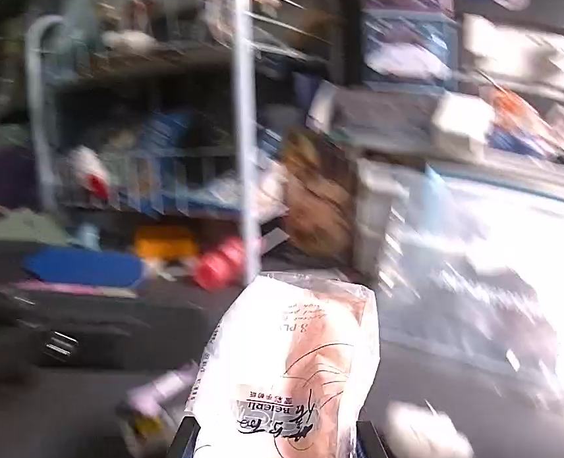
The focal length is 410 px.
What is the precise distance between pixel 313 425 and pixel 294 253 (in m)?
0.376

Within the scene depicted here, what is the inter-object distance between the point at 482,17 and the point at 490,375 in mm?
455

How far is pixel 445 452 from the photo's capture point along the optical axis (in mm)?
185

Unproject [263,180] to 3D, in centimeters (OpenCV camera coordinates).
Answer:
(-2.0, -5.3, 43.7)

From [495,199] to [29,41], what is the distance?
61.2cm

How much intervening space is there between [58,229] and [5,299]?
20.89 inches

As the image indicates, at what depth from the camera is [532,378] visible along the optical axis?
0.252 metres

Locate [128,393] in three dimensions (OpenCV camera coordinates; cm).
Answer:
(-11.4, 11.7, 26.4)

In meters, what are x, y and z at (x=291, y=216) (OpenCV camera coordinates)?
(0.011, -0.014, 0.479)

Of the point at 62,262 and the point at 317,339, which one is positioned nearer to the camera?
the point at 317,339

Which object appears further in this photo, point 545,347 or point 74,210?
point 74,210

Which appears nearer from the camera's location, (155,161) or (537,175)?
(537,175)

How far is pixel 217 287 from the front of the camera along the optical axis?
418 millimetres

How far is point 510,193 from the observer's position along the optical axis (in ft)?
1.099

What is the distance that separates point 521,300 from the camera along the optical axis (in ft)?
0.931

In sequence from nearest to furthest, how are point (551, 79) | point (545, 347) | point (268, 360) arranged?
point (268, 360) → point (545, 347) → point (551, 79)

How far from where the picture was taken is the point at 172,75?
0.546m

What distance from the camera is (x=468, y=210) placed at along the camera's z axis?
33.6 cm

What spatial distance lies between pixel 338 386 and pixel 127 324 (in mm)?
74

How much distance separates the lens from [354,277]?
441mm

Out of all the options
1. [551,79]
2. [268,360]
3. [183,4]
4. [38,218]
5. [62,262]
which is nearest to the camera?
[268,360]

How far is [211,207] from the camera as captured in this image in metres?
0.430

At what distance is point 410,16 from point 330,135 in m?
0.163
